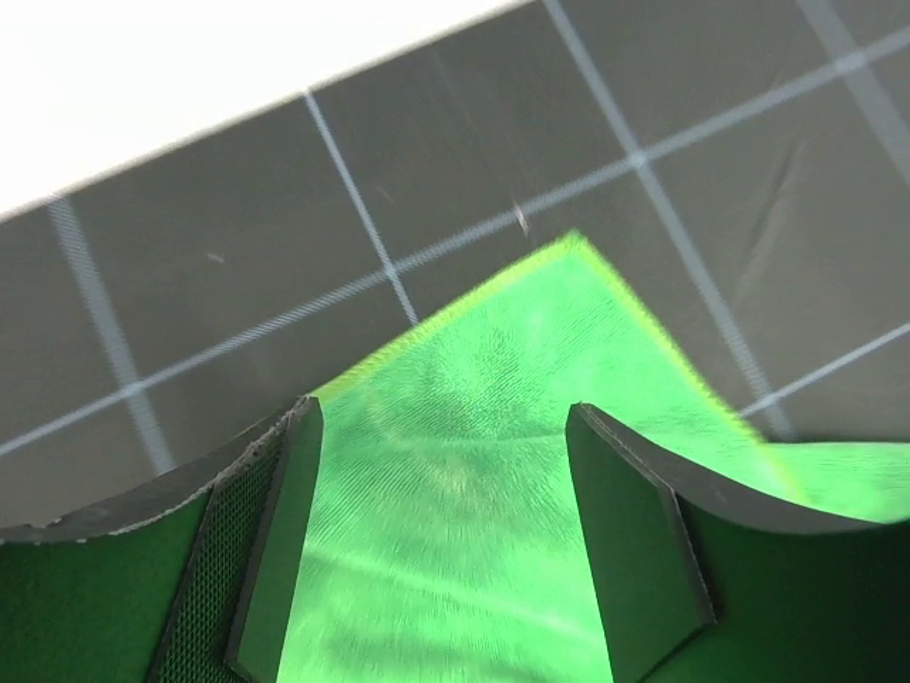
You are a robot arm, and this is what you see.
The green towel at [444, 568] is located 8.1 centimetres from the end effector's fingertips.
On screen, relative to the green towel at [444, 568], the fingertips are higher.
